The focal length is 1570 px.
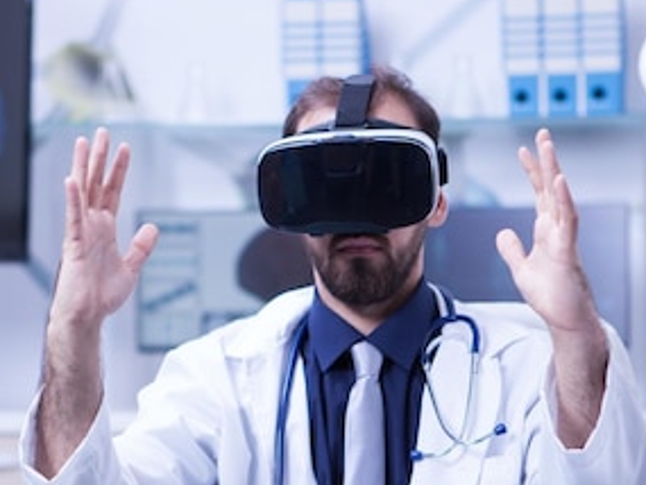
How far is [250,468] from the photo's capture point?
197cm

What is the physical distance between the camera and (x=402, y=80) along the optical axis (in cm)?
213

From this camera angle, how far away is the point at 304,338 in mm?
2073

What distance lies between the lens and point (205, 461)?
6.60ft

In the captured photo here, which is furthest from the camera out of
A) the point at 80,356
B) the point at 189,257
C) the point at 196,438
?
the point at 189,257

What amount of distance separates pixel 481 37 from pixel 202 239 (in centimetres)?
87

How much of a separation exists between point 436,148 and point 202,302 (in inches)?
75.7

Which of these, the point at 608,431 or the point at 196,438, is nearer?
the point at 608,431

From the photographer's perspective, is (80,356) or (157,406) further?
(157,406)

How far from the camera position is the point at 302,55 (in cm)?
363

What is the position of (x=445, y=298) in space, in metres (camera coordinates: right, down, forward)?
(0.16, 0.08, 2.12)

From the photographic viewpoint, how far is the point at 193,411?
2039mm

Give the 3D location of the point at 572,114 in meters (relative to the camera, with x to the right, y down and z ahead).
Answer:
(0.56, -0.29, 3.61)

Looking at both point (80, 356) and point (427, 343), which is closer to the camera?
point (80, 356)

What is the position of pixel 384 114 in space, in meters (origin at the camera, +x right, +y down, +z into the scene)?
(0.08, -0.17, 2.07)

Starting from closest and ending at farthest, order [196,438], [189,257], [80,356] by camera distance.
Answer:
[80,356], [196,438], [189,257]

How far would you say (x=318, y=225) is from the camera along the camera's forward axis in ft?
5.69

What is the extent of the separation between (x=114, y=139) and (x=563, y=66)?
3.54ft

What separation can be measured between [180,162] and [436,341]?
196 centimetres

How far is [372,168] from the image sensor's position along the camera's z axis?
5.59ft

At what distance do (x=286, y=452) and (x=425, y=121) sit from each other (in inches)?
19.1

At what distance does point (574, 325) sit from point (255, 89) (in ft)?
7.66

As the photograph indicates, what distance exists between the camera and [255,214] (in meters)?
3.64
